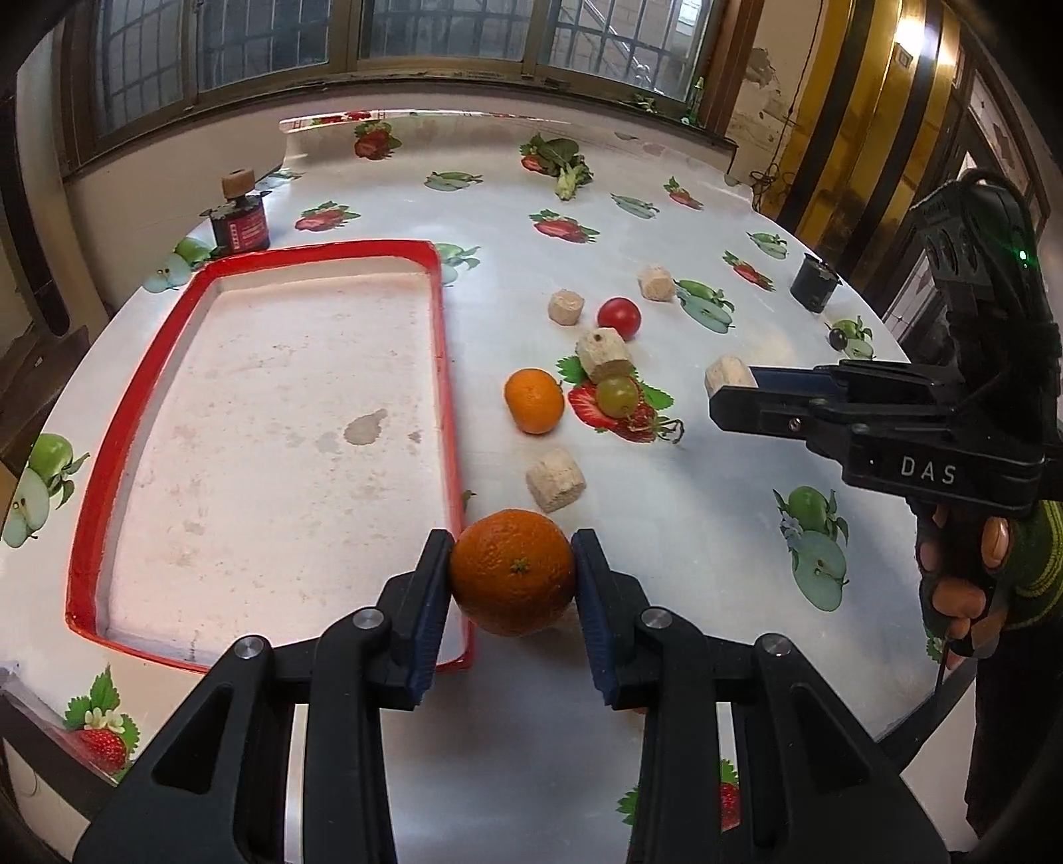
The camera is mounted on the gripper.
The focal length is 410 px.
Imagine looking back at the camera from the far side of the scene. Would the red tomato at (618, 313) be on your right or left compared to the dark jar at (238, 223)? left
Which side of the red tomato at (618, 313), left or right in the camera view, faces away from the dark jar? right
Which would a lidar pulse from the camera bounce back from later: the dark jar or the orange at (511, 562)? the dark jar
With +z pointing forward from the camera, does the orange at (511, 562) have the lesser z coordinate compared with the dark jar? yes
